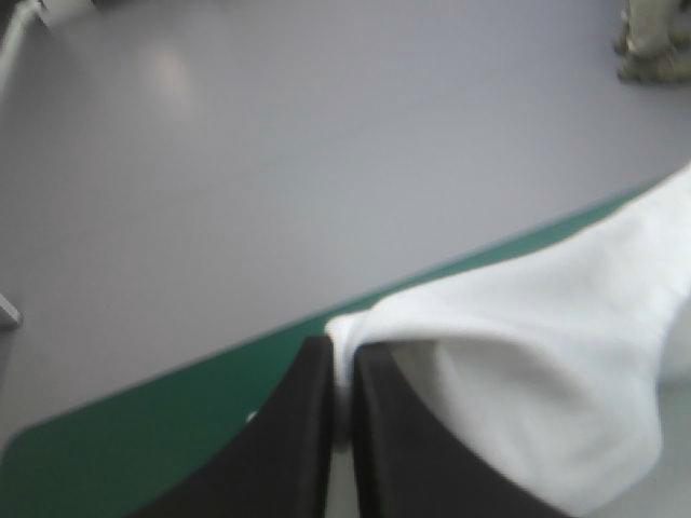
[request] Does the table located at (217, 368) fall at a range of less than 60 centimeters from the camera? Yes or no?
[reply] no
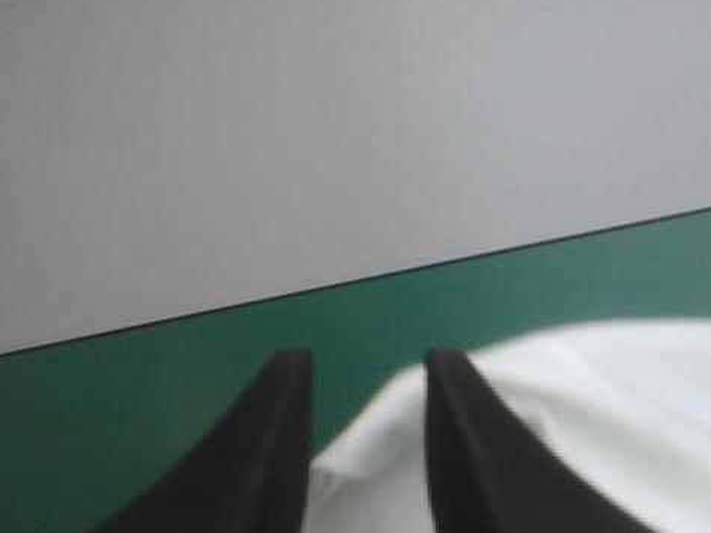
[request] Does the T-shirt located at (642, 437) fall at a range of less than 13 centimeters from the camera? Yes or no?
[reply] no
